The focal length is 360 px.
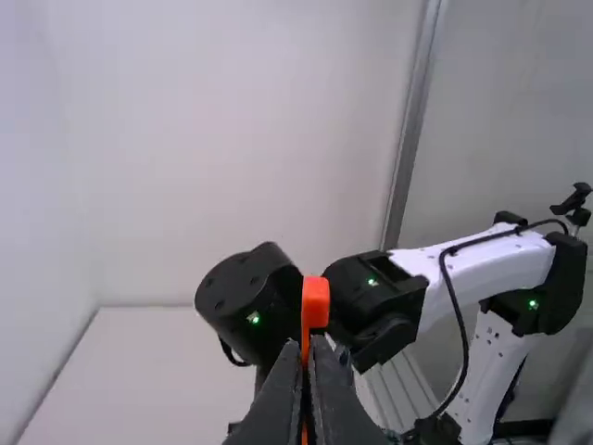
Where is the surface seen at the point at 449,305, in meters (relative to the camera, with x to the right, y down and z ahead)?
(0.135, 0.074, 0.336)

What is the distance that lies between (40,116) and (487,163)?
1.049 m

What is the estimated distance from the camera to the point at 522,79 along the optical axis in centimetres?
87.3

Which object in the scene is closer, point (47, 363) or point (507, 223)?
point (507, 223)

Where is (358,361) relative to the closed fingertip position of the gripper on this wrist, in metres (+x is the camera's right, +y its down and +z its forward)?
(0.040, 0.068, 0.179)

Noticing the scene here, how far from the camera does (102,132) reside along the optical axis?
81.7 cm

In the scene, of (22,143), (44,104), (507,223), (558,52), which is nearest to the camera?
(507,223)

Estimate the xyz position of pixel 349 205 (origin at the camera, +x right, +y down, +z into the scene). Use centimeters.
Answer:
(12.1, -5.5, 96.8)

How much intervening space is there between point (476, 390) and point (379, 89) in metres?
0.666

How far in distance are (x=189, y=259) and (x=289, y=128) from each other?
436 mm

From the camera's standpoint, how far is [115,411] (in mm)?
699

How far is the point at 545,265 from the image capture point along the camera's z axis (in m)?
0.381

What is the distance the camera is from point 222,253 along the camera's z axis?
3.209 feet

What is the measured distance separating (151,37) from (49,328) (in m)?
0.652

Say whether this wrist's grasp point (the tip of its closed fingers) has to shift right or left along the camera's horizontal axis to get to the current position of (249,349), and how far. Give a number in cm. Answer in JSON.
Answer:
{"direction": "left", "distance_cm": 3.8}

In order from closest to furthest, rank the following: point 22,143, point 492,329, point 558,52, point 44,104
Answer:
point 492,329, point 22,143, point 44,104, point 558,52

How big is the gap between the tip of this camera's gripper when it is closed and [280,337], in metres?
0.164

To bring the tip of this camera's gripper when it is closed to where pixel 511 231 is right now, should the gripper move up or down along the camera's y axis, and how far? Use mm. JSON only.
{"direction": "up", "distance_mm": 29}

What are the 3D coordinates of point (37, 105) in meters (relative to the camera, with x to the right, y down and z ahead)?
(-0.528, -0.239, 0.708)

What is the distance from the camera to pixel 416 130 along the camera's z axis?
0.888m

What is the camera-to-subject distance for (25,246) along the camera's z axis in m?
0.673

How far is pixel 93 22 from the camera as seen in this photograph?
2.402 feet

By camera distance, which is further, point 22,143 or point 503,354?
point 22,143

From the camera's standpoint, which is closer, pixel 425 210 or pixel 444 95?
pixel 444 95

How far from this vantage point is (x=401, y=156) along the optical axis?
2.978 ft

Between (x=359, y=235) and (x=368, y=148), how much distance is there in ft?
0.787

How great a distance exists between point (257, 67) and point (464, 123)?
0.530 metres
